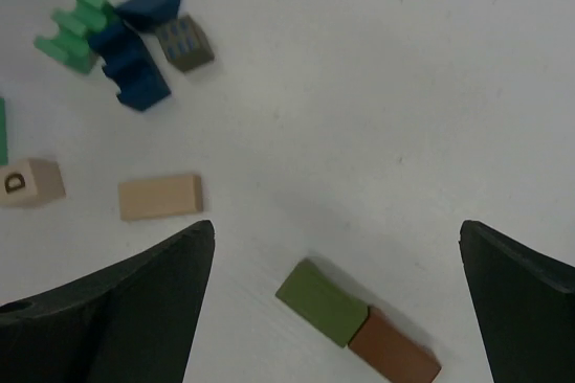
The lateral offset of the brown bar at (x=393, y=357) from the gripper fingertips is 3.4cm to the right.
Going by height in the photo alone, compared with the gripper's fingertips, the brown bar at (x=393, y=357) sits lower.
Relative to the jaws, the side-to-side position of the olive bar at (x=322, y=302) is 1.3cm to the left.
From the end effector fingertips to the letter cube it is 26.7cm.
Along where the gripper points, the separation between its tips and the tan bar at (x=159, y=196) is 9.9cm.
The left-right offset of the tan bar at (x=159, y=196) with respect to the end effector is 13.5cm to the left.
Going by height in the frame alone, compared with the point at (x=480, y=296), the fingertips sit higher.
